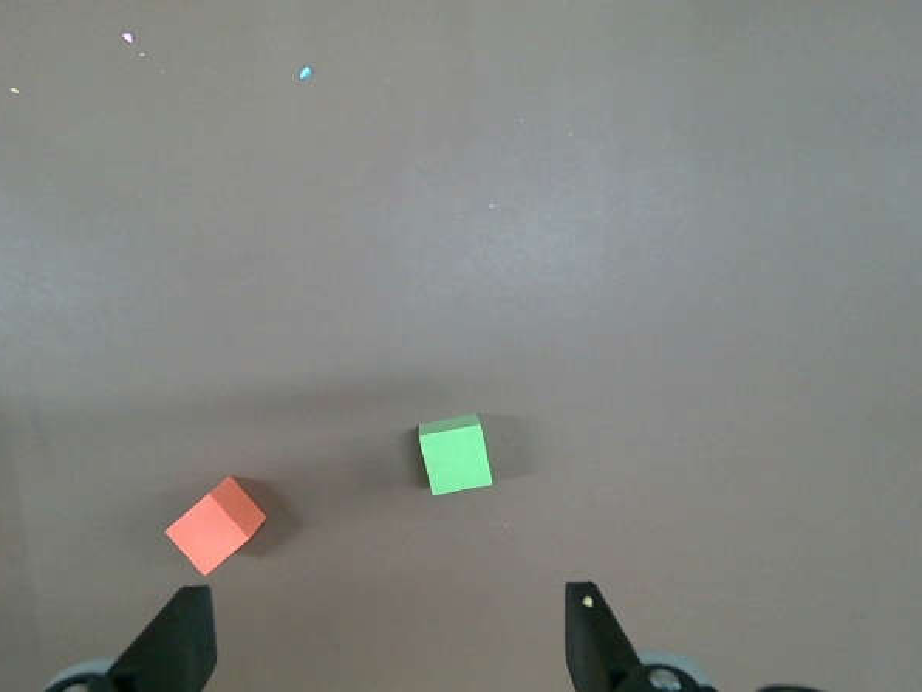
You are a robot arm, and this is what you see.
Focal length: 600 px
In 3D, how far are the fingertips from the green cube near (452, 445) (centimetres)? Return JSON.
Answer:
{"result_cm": 40.0}
